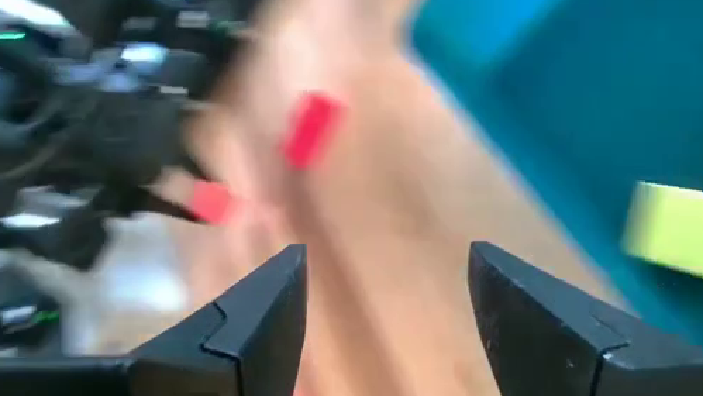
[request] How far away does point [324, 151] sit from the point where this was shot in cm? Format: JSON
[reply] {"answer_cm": 36.4}
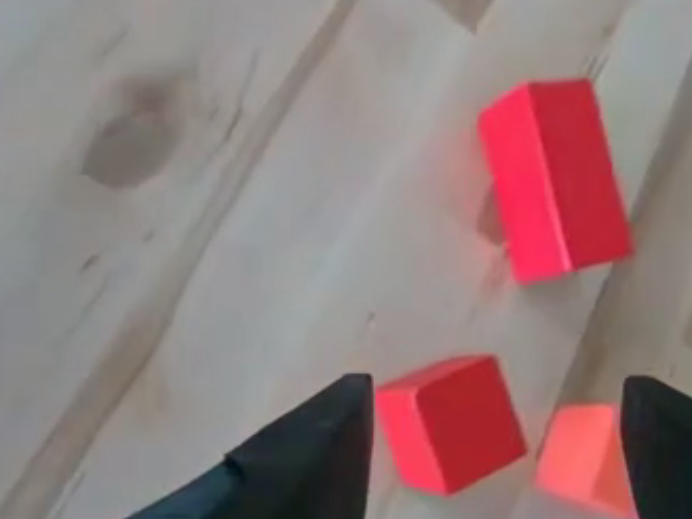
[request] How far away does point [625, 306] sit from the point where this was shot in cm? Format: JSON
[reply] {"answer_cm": 24.5}
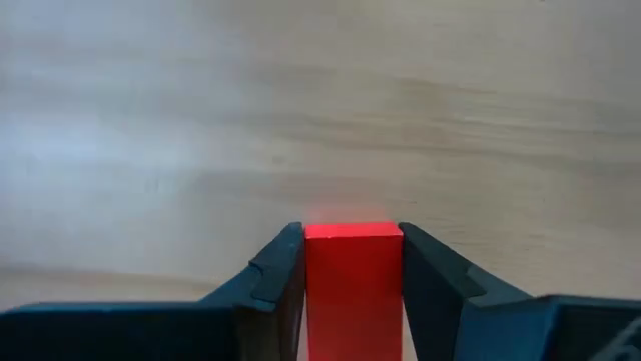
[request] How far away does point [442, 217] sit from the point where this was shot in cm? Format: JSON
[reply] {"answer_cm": 11.0}
